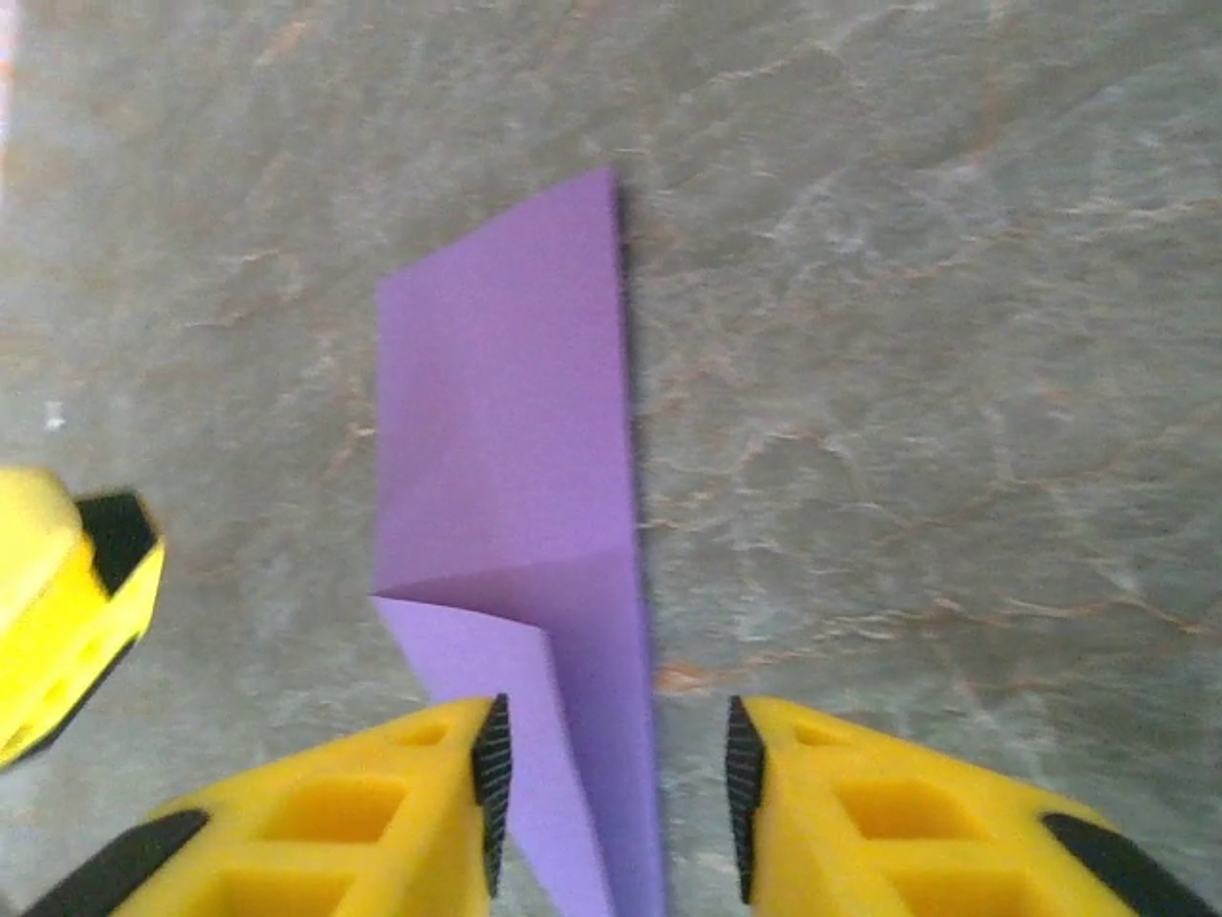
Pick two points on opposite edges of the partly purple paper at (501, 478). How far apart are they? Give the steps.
Physical size ≈ 15.7 cm
Opposite edges: (482, 227), (530, 860)
Apparent size = sqrt((530 - 482)^2 + (860 - 227)^2) = 635 px
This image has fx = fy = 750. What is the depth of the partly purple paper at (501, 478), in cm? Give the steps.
Distance = focal length * physical size / apparent size = 750 * 15.7 / 635 = 18.5 cm
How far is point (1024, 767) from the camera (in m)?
0.114
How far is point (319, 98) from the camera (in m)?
0.258
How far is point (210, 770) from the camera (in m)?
0.264
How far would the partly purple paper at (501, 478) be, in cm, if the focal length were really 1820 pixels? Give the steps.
Distance = focal length * physical size / apparent size = 1820 * 15.7 / 635 = 45.0 cm
